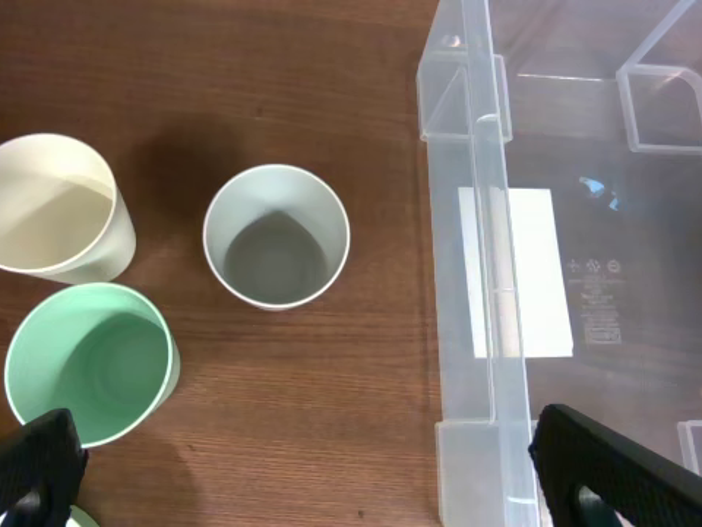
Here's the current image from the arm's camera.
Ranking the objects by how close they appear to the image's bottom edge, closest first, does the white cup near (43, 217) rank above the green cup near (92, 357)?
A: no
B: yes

A

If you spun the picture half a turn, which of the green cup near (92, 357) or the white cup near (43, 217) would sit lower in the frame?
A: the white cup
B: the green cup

A

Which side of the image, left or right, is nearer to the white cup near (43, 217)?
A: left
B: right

A

